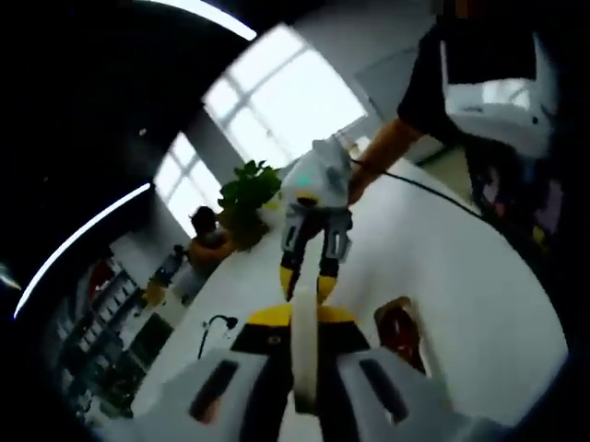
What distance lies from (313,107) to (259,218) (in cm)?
180.3

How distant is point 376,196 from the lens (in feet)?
1.744

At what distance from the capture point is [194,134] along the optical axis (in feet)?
8.358

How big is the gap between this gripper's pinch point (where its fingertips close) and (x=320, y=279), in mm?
111

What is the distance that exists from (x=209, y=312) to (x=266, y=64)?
8.870 feet

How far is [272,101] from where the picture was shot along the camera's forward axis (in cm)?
215.9

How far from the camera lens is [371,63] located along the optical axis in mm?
1638

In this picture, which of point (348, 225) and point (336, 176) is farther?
point (348, 225)

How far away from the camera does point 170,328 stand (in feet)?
6.024

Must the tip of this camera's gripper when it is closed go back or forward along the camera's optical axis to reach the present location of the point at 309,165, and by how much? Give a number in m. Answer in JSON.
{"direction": "forward", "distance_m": 0.081}

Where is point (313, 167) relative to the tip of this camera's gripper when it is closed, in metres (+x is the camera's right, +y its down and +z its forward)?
(0.017, -0.105, 0.078)

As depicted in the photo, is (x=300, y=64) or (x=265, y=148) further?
(x=265, y=148)

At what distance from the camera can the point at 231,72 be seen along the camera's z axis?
2.011 meters

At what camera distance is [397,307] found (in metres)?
0.194

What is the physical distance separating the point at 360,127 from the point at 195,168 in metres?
2.615

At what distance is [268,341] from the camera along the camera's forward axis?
66mm

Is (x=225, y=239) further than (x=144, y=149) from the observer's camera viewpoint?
No

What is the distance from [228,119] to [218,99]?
1.181ft

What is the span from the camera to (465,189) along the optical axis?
3.992 ft

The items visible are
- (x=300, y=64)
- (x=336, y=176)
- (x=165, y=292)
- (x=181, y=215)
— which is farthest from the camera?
(x=181, y=215)

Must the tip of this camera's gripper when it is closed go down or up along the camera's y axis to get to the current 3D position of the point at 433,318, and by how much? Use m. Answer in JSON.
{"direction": "down", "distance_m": 0.067}

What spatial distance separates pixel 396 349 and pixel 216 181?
3.162 metres

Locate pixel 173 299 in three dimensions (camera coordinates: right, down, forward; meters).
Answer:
(-1.715, 1.104, 2.034)

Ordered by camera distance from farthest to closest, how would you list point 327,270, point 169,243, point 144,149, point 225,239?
point 169,243
point 144,149
point 225,239
point 327,270

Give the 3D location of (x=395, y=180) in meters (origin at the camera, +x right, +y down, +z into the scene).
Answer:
(0.291, -0.117, 0.530)

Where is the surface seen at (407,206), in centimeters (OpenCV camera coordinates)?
(23.9, -2.6, 38.3)

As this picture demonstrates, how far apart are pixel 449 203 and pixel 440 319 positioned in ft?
0.768
